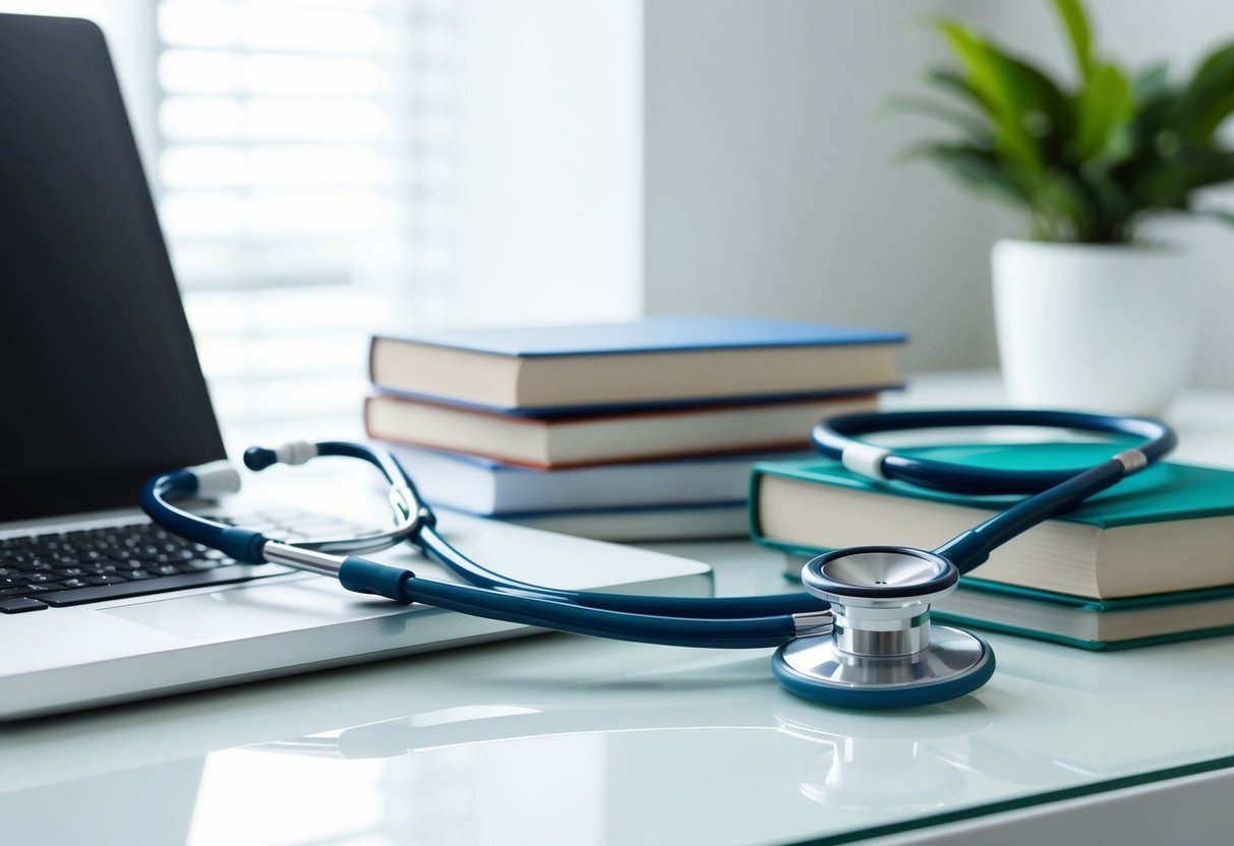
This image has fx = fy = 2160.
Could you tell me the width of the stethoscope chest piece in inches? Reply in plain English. The stethoscope chest piece is approximately 2.0 in in width.
